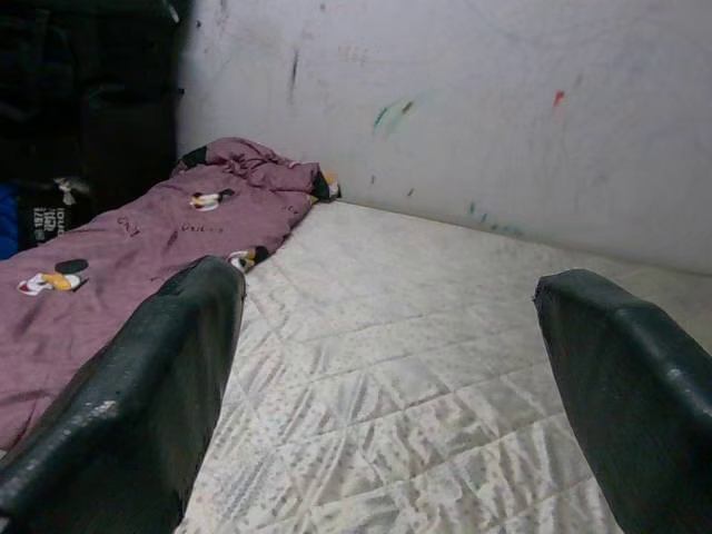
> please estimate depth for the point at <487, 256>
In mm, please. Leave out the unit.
1173
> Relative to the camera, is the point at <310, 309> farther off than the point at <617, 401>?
Yep
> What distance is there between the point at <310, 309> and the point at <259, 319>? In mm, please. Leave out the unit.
99
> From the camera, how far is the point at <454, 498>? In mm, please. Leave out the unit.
531
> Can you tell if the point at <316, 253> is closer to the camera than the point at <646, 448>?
Nope
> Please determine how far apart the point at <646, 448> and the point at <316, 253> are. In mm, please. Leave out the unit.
1010
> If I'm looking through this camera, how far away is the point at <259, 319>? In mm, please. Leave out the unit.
802
